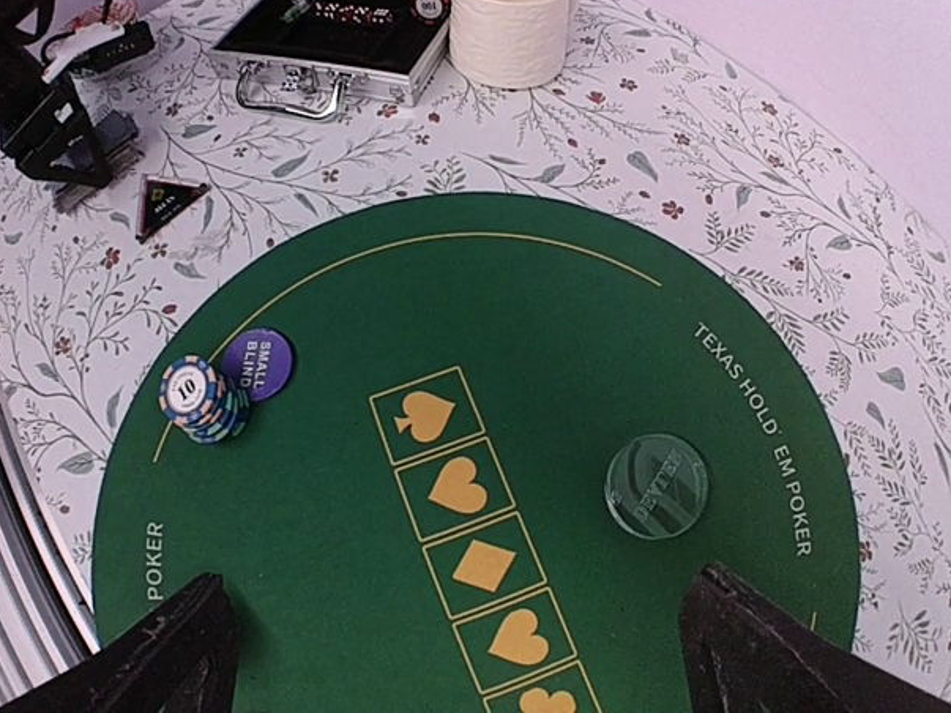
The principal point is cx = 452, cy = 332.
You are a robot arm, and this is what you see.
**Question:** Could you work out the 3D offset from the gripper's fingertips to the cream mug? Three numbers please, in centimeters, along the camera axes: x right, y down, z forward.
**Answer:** [3.4, -27.2, 28.8]

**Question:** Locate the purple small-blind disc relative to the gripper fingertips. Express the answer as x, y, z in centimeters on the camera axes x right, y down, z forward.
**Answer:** [-11.9, -3.4, 21.8]

